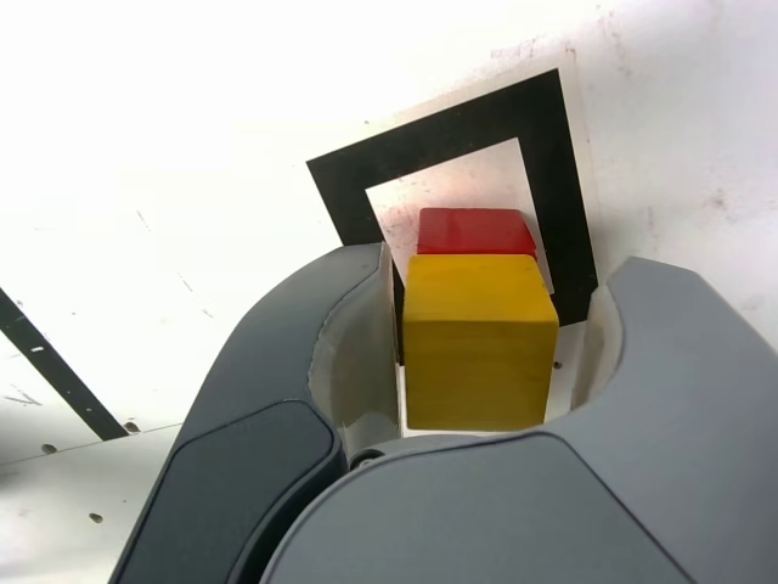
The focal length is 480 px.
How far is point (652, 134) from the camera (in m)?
0.17
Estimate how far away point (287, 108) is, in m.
0.18
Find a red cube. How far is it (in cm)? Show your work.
Pixel: (474, 232)
Opposite edges: (418, 228), (531, 235)
Size in the image = sqrt((531 - 418)^2 + (235 - 228)^2) = 113 px
True size: about 4.0 cm
Distance from the camera = focal length * true size / size in the image = 480 * 4.0 / 113 = 17.0 cm
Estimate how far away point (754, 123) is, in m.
0.17
